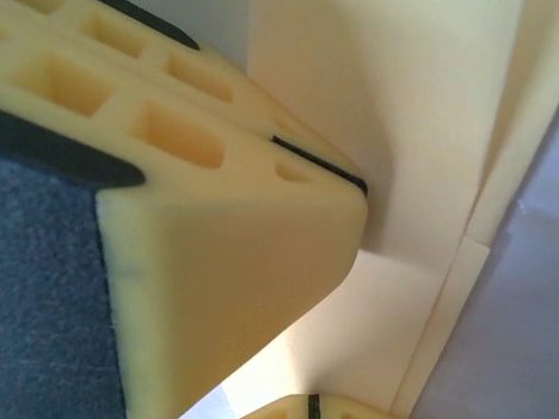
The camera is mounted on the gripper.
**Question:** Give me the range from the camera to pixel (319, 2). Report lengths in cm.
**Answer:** 7.1 centimeters

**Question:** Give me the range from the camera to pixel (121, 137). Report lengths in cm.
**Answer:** 4.5 centimeters

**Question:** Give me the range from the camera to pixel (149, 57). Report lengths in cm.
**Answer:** 6.5 centimeters

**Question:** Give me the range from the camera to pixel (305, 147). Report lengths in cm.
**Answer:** 6.6 centimeters

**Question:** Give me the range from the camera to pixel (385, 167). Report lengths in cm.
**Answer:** 7.0 centimeters

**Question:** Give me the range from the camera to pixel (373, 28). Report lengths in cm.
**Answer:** 6.7 centimeters

